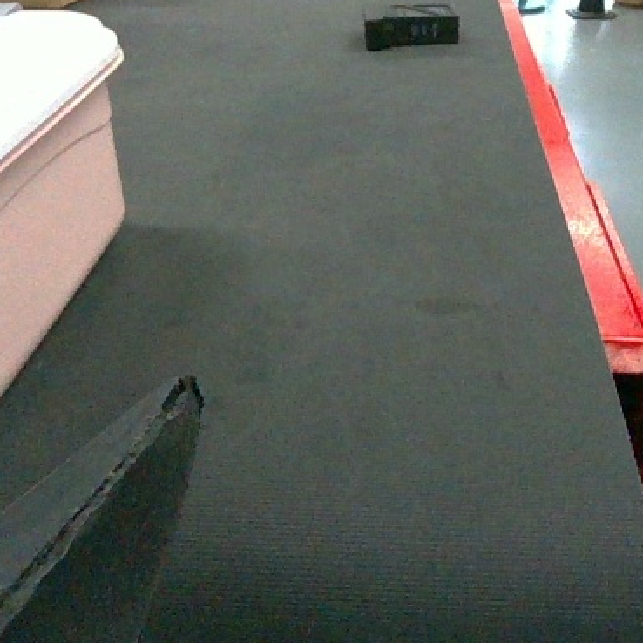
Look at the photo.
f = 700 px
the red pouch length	no red pouch in view
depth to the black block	98.4 cm
